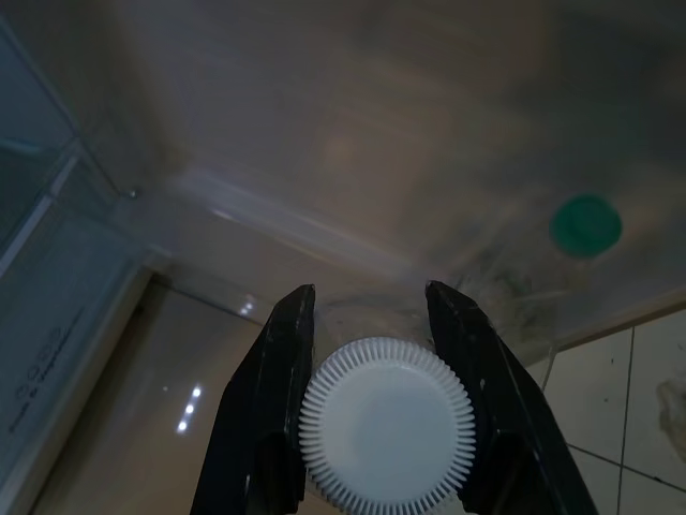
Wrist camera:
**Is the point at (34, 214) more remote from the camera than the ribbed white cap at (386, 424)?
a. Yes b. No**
a. Yes

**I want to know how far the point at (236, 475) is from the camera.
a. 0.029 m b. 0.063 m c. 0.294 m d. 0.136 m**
b. 0.063 m

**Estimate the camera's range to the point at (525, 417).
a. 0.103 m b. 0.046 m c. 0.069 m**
c. 0.069 m

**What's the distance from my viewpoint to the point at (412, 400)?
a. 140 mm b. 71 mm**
b. 71 mm

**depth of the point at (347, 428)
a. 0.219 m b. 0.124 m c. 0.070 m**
c. 0.070 m

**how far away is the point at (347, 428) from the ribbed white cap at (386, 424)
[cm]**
0.6 cm

